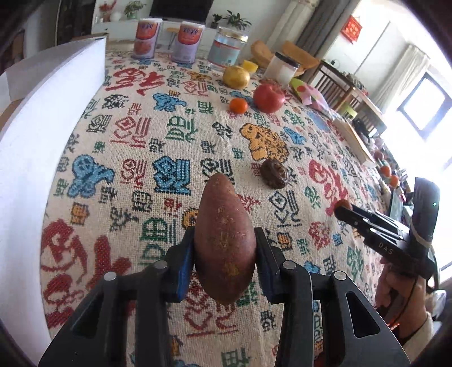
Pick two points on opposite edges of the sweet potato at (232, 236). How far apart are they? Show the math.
Real size: about 3.6 cm
Edge pixels: (193, 245), (255, 232)
Size in the image = sqrt((255 - 193)^2 + (245 - 232)^2) = 63 px
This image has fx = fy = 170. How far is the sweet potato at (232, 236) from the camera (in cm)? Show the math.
Depth = focal length * real size / size in the image = 170 * 3.6 / 63 = 9.7 cm
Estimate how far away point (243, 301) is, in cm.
14.1
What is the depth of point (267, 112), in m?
0.34
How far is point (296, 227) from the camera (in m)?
0.21
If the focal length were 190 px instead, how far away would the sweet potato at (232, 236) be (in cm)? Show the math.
Depth = focal length * real size / size in the image = 190 * 3.6 / 63 = 10.9 cm
